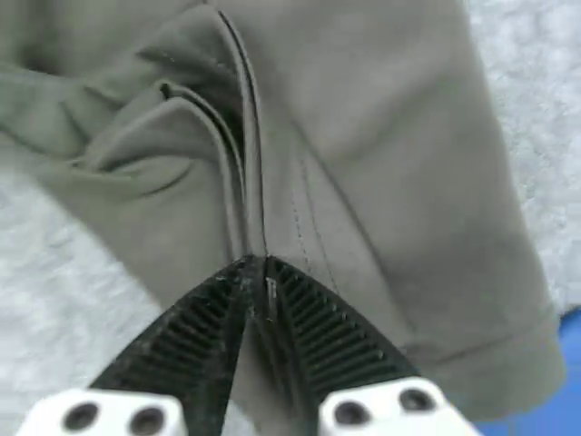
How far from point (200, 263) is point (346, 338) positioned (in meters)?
0.06

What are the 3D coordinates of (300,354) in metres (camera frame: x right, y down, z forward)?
(0.003, 0.031, 0.092)

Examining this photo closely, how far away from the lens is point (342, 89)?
0.12 m

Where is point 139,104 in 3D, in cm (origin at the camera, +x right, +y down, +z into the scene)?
(-4.2, -3.1, 11.9)

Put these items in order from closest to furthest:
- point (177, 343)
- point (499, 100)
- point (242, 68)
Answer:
point (177, 343) < point (242, 68) < point (499, 100)

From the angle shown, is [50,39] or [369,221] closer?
[50,39]

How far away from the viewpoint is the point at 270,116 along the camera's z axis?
0.412 ft

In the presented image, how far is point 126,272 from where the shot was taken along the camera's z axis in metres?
0.14

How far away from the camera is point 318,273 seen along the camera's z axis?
140 millimetres

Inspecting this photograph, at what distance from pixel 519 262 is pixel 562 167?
44mm

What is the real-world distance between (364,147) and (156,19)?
70 mm

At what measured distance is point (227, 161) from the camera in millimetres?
125

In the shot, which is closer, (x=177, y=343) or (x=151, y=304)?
(x=177, y=343)

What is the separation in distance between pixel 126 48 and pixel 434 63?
89 mm

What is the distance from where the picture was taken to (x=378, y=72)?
12.3 centimetres

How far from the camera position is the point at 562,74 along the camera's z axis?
13.9cm

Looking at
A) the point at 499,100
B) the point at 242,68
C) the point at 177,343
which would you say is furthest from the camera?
the point at 499,100

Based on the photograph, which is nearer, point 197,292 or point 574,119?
point 197,292

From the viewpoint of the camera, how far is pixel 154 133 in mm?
120

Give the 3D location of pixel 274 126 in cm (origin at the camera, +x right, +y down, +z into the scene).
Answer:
(-0.4, -2.7, 12.7)

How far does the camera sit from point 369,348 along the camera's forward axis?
9.2cm

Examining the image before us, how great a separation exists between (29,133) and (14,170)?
1.3 cm

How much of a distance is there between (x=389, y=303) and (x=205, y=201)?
0.241ft
